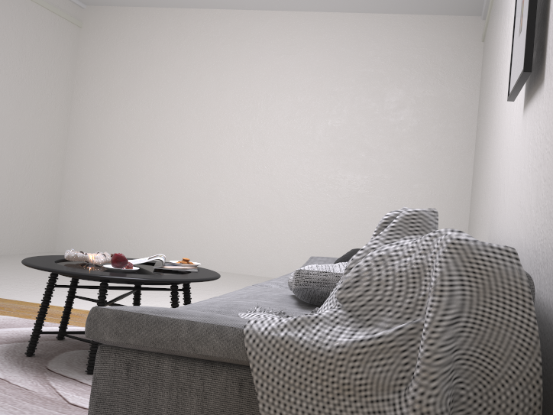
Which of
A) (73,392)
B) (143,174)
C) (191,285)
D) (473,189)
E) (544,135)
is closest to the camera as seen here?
(544,135)

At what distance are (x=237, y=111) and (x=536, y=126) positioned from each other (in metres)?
6.07

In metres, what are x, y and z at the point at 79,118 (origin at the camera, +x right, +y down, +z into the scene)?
(-2.54, -1.16, 8.73)

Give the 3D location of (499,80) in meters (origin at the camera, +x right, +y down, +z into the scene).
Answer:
(1.50, -0.85, 4.51)

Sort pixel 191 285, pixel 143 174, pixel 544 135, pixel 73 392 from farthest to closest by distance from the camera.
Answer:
pixel 143 174
pixel 191 285
pixel 73 392
pixel 544 135

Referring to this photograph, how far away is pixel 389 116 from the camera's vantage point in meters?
7.79

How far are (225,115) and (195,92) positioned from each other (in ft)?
1.62

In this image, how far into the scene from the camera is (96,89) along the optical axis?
868 cm

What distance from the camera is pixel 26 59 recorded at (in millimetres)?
7735

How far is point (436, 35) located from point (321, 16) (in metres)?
1.37

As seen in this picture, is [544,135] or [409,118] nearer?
[544,135]

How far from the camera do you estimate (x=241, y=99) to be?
8221 millimetres

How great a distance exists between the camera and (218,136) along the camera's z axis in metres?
8.28

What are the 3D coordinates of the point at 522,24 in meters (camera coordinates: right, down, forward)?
(0.92, -0.69, 2.50)

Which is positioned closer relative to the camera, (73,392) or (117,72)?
(73,392)

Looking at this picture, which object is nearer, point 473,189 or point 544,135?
point 544,135

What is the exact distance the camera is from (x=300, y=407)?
1.58 metres

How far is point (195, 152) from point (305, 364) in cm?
692

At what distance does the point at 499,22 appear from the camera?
5.04 metres

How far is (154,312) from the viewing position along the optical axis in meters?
1.72

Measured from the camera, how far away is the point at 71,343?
11.4 ft

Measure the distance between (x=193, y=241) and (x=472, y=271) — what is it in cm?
693

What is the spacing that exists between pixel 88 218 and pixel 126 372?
7.19 metres
